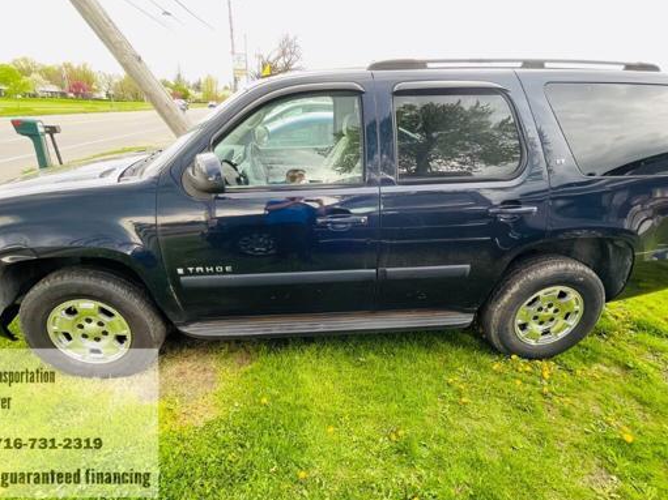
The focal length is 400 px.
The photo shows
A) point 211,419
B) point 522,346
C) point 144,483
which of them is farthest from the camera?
point 522,346

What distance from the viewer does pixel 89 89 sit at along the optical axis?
7018cm

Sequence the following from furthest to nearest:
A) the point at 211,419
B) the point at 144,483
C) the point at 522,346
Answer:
the point at 522,346
the point at 211,419
the point at 144,483

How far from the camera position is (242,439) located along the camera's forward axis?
219 centimetres

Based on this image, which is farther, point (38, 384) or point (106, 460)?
point (38, 384)

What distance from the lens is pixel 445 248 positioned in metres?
2.50

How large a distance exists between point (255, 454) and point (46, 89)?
89.2 metres

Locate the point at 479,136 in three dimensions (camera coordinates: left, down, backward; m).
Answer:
(-0.89, -0.70, -2.47)

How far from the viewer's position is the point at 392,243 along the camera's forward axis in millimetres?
2449

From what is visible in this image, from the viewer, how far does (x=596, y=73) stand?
2.56 m

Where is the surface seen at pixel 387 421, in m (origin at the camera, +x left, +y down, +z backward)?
(-0.32, 1.02, -2.34)

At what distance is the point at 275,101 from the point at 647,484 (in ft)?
9.45

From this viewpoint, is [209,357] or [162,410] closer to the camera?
[162,410]

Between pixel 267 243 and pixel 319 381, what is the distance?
3.25 feet

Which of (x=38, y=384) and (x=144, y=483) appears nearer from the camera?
(x=144, y=483)

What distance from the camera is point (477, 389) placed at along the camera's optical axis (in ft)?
8.53

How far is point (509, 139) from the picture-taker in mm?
2479

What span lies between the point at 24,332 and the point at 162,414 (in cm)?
104

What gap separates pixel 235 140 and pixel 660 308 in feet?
12.8

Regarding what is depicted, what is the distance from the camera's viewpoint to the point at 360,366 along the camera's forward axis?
2.78m

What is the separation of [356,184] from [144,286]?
1.50 metres

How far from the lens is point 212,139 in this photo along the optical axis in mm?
2365

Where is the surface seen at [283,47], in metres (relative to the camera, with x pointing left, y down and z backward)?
(3.70, -14.66, -29.20)
